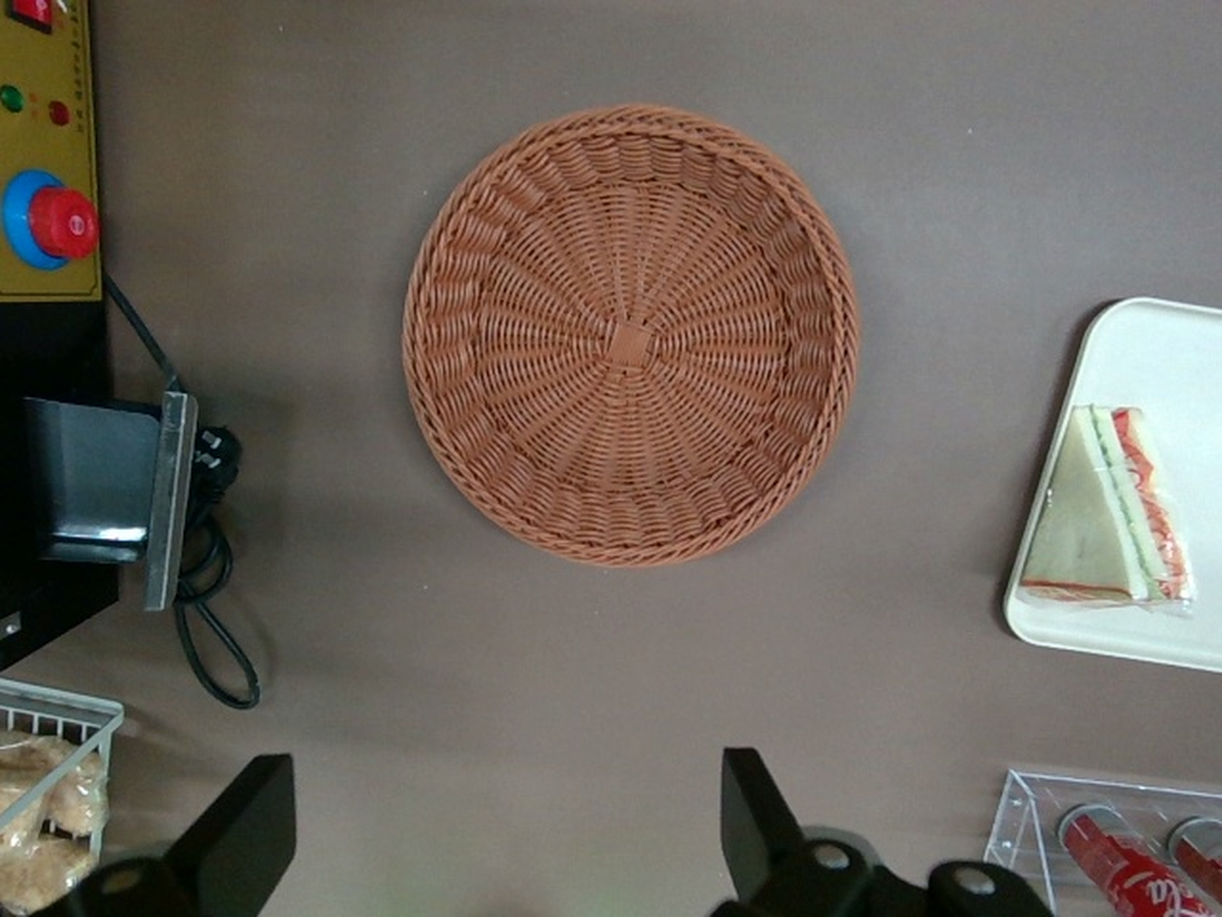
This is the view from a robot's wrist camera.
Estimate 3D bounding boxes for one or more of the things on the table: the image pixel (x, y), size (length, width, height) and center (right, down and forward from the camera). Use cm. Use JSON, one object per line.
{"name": "brown wicker basket", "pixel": [631, 333], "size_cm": [28.3, 28.0, 5.8], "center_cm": [1.2, -7.5, 50.3]}

